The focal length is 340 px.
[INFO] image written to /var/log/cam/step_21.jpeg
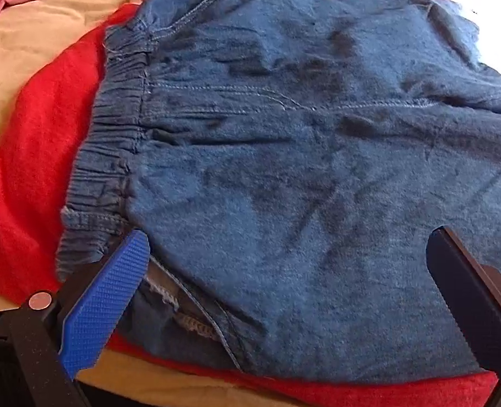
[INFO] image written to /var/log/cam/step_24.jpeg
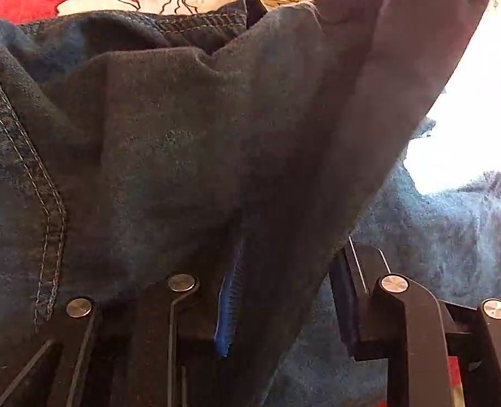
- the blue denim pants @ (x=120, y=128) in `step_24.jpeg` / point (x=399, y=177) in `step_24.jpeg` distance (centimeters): 13.4
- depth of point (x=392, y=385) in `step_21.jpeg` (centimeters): 16.0
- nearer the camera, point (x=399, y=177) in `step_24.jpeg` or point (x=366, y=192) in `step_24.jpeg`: point (x=366, y=192) in `step_24.jpeg`
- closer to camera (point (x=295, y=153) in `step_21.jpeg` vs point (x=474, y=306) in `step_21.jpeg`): point (x=474, y=306) in `step_21.jpeg`
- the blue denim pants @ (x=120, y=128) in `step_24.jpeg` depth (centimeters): 8.5
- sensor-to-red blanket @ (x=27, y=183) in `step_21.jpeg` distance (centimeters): 17.8
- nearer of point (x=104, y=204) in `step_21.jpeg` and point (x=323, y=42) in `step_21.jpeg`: point (x=104, y=204) in `step_21.jpeg`
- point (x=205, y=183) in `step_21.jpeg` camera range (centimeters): 18.5
